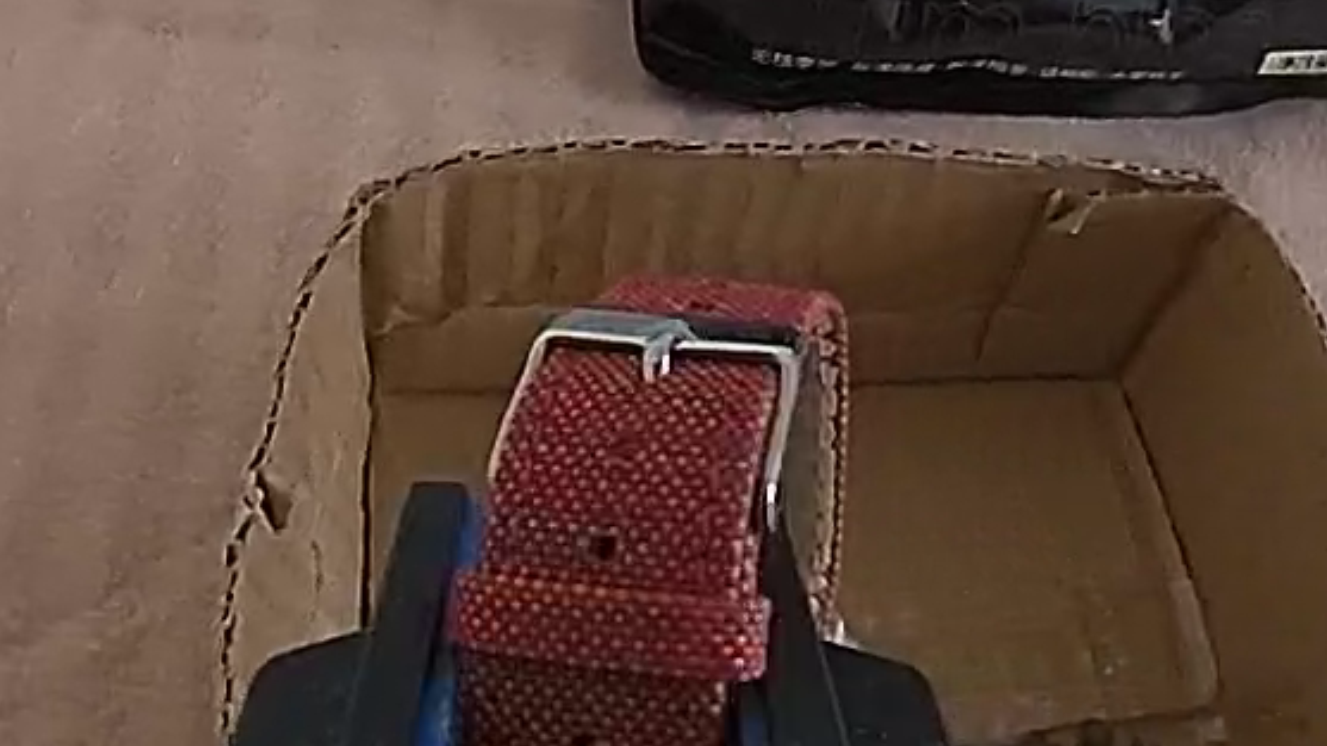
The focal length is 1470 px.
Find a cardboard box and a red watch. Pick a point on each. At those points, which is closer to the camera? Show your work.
Cardboard box: pixel (1313, 384), depth: about 22.9 cm
Red watch: pixel (622, 568), depth: about 9.5 cm
Depths: 9.5 < 22.9
Closer to the camera: red watch
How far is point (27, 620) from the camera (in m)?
0.25
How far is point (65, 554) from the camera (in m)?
0.26
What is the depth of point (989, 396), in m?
0.29
